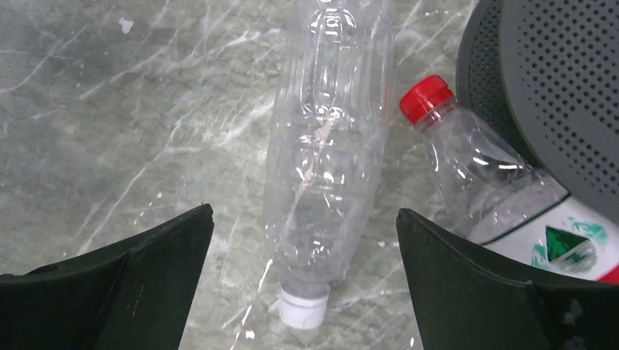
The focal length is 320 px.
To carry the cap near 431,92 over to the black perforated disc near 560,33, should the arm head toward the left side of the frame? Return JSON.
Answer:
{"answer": "no"}
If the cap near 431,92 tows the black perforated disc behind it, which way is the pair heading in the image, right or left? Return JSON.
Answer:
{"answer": "left"}
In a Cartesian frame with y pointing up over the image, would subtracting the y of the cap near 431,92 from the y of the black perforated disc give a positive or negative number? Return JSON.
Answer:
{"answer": "positive"}
